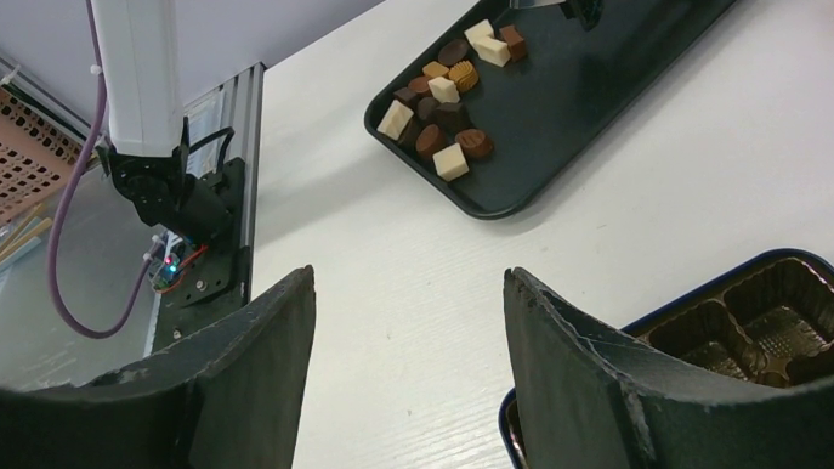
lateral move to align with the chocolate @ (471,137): Right by 2.1 inches.
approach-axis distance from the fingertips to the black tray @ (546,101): 11.8 inches.
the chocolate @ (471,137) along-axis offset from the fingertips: 10.7 inches.
